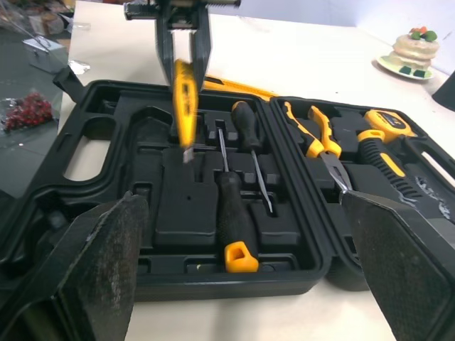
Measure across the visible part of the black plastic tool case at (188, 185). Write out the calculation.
Physical size ≈ 28.5 cm
Edge pixels: (28, 188), (386, 182)
Apparent size = √((386 − 28)² + (188 − 182)²) = 358 px
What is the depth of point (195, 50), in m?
0.249
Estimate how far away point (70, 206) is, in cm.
18.5
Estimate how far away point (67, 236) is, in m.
0.064
